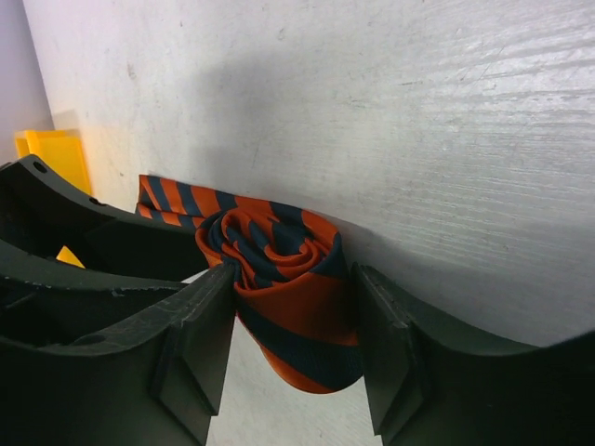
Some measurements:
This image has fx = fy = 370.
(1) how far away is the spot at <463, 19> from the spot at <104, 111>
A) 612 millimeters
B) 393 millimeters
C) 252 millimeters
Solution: B
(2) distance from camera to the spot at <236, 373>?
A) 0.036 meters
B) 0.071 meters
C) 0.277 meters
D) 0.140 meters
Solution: C
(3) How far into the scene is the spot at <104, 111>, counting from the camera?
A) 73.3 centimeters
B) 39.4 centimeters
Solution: B
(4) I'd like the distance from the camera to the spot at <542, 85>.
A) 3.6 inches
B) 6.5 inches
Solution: A
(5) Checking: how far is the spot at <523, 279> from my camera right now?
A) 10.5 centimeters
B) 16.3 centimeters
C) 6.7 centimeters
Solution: A
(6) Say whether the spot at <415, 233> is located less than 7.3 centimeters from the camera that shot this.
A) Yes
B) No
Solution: B
